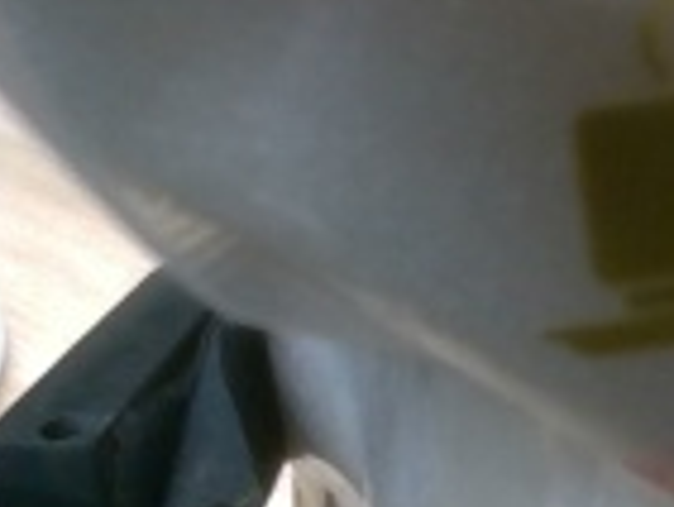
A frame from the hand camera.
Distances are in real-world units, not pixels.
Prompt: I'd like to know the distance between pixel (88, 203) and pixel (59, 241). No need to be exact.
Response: 14 mm

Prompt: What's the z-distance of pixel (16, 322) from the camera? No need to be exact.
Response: 224 mm

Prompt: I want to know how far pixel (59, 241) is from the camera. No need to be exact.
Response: 245 mm

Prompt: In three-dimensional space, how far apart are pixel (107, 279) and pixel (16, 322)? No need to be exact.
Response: 19 mm

